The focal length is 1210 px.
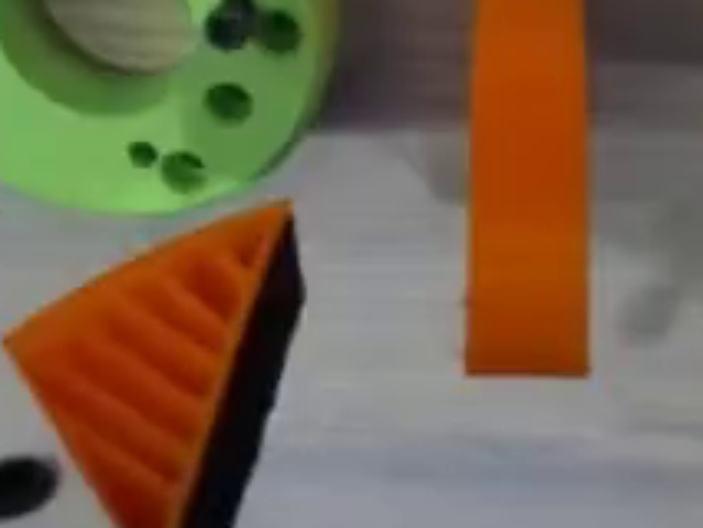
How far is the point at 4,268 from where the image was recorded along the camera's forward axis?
30.2 cm

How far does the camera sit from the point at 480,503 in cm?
32.9

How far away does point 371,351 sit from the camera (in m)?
0.30

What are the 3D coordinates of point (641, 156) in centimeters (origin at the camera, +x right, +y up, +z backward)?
(6.5, 2.4, -26.3)

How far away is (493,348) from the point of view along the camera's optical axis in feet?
0.61

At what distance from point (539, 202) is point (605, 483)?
15.4cm

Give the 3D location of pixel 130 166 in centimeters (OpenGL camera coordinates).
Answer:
(-4.4, 2.0, -25.7)

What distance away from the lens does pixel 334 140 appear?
270mm

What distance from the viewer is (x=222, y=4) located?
0.23 m

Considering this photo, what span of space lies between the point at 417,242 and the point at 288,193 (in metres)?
0.03

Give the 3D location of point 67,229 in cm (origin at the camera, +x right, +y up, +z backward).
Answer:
(-6.4, 0.9, -29.2)

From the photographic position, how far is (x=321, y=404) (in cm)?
31.5

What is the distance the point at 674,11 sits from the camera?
0.24 metres

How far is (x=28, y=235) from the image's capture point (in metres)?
0.29

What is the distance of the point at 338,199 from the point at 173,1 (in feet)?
0.19
